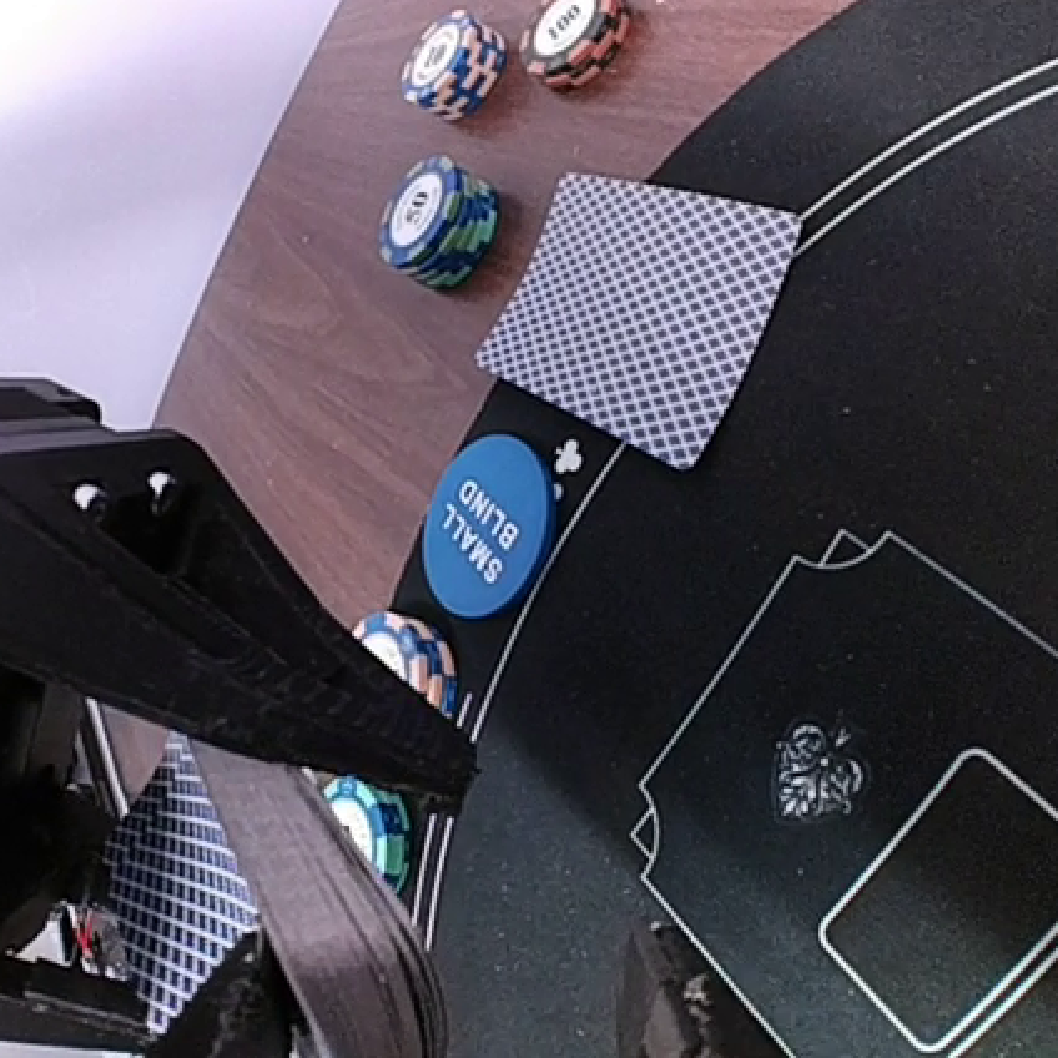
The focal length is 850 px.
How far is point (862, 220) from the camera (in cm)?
15.4
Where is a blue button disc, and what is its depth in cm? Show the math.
Location: (490, 522)
Endpoints: (460, 617), (518, 442)
Apparent span = √((518 - 460)² + (617 - 442)²) = 184 px
Physical span ≈ 4.8 cm
Depth = focal length · physical span / apparent span = 850 · 4.8 / 184 = 22.2 cm
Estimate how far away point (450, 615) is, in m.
0.230
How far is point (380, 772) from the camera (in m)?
0.108
